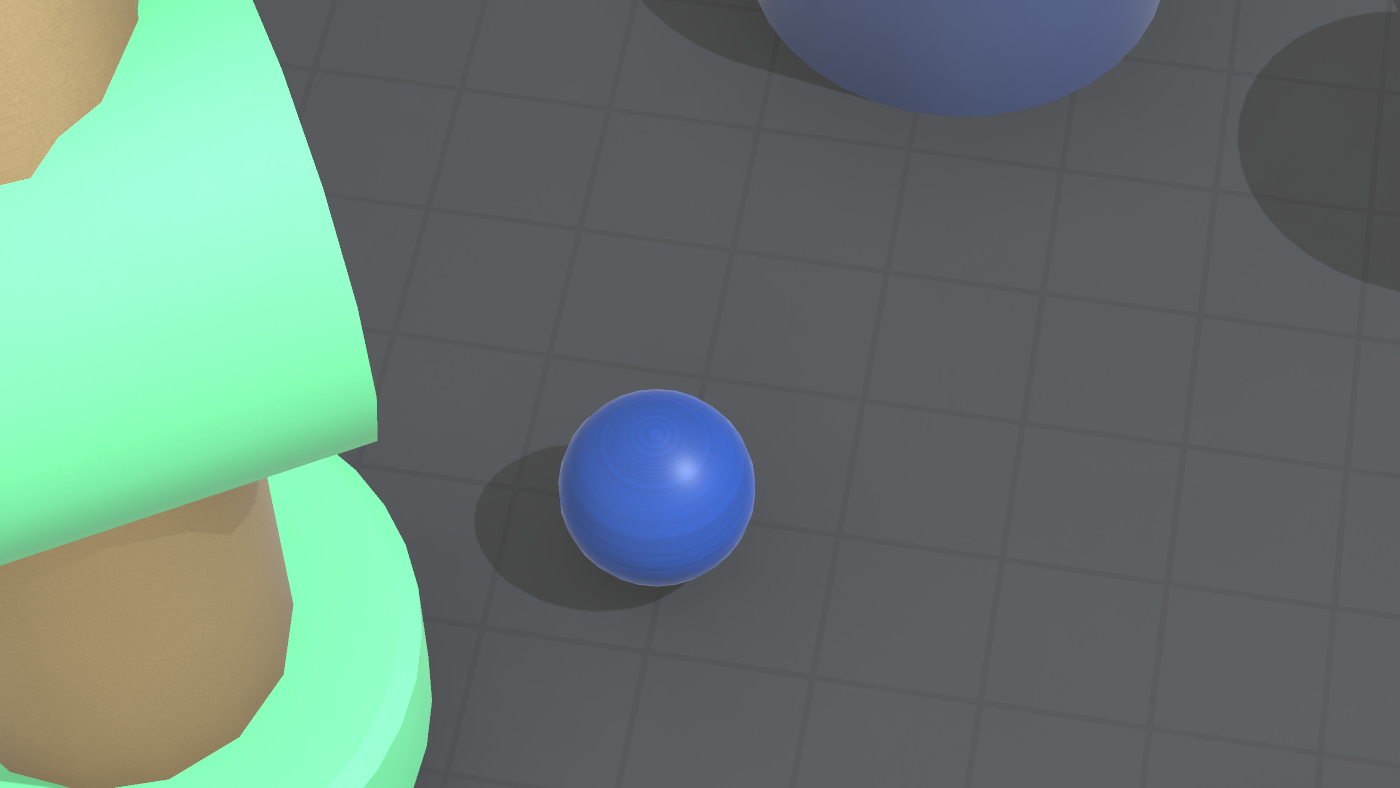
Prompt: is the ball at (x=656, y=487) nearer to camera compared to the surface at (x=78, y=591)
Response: no

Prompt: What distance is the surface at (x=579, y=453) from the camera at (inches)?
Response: 28.0

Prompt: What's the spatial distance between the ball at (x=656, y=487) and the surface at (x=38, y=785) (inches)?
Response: 5.2

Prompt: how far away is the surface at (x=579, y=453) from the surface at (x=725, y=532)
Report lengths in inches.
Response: 1.3

